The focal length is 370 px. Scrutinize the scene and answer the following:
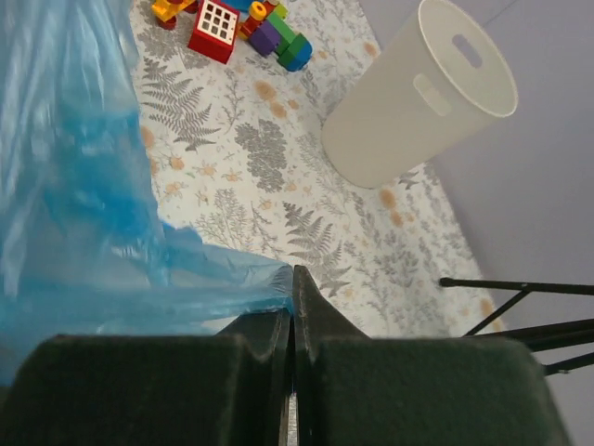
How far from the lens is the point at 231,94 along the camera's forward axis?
57.1 centimetres

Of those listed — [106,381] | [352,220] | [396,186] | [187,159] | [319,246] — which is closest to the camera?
[106,381]

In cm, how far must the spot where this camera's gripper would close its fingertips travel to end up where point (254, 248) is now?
35.0

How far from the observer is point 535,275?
0.677 metres

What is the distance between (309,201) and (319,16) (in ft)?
1.501

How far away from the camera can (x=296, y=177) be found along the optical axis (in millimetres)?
578

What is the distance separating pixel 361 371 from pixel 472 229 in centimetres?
80.6

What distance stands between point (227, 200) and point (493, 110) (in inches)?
15.66

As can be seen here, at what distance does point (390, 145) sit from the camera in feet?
1.751

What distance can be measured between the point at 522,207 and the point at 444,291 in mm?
217

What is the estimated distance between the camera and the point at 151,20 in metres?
0.544

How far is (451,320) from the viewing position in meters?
0.639

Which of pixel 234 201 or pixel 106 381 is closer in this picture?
pixel 106 381

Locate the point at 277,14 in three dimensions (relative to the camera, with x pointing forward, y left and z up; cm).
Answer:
(62.8, 3.5, 36.9)

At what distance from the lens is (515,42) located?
2.091ft

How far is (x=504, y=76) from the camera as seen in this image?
1.737 ft

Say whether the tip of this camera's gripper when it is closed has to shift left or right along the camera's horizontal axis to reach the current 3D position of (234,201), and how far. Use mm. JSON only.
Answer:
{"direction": "left", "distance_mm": 86}

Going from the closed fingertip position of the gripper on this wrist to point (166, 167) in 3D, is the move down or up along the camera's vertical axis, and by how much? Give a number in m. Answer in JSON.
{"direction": "up", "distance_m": 0.096}

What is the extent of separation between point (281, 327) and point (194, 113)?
19.57 inches

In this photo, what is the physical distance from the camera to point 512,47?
64.2 centimetres

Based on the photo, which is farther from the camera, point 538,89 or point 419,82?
point 538,89

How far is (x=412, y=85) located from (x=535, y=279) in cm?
46.5

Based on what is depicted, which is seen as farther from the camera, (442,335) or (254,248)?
(442,335)

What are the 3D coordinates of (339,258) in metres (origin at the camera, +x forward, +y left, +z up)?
(0.561, -0.064, -0.049)

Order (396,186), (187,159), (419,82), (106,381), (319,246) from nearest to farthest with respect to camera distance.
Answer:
(106,381), (419,82), (187,159), (319,246), (396,186)

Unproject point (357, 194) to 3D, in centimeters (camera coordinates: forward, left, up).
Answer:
(63.4, -10.5, 5.6)

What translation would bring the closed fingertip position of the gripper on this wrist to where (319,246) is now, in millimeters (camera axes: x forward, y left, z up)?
(401, -35, -10)
